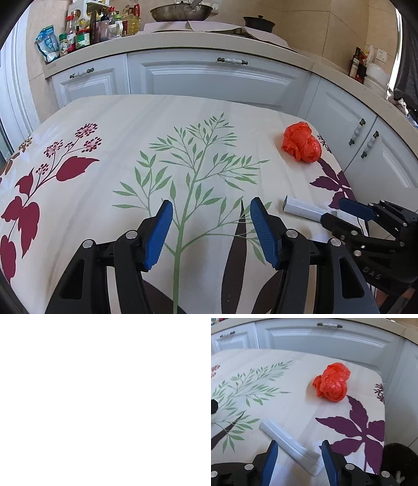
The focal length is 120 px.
Q1. What's the depth of the long white box at 290,445 in this frame in cm?
A1. 13.1 cm.

Q2. what's the real distance pixel 241,402 to the long white box at 290,445
Report lengths in cm.
A2. 12.7 cm.

Q3. Please determine whether pixel 255,426 is closer to the camera than pixel 341,392.
A3. Yes.

Q4. Find the distance between pixel 241,402 and the camera. Report lengths in cm.
A4. 18.9 cm.

Q5. In this picture, how far from the camera is pixel 389,357 in cm?
A5. 56.1 cm.

Q6. Tell me the distance from the viewpoint to pixel 214,363. Report lengths in cm.
A6. 35.4 cm.

Q7. What distance is pixel 274,425 from the camera at in cm?
A7. 14.8 cm.

